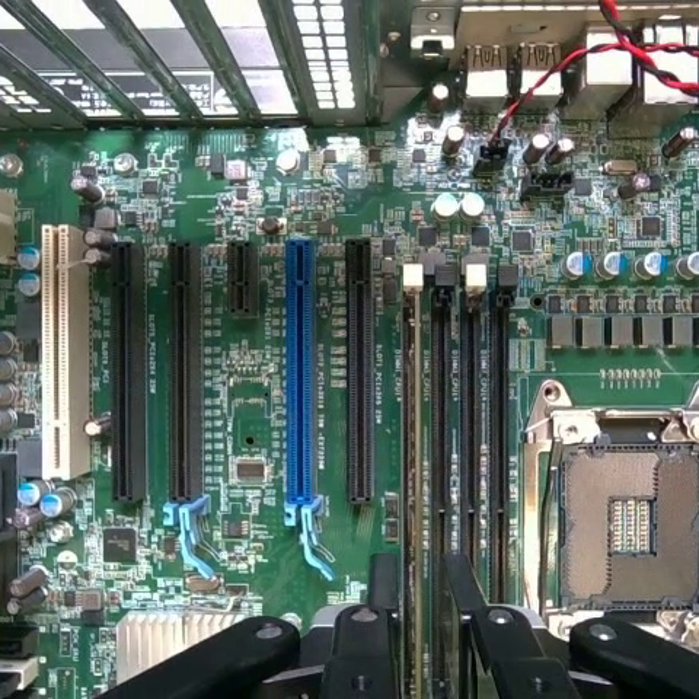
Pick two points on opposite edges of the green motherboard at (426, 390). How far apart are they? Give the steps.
Real size ≈ 17.5 cm
Edge pixels: (413, 115), (437, 601)
Size in pixels = √((437 - 413)² + (601 - 115)²) = 487 px
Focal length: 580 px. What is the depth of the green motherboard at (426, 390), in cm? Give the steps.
Depth = focal length × real size / size in pixels = 580 × 17.5 / 487 = 20.8 cm
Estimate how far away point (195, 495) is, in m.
0.201
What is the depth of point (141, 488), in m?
0.203
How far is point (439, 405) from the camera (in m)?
0.204
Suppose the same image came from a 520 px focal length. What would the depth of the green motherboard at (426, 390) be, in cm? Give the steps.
Depth = focal length × real size / size in pixels = 520 × 17.5 / 487 = 18.7 cm
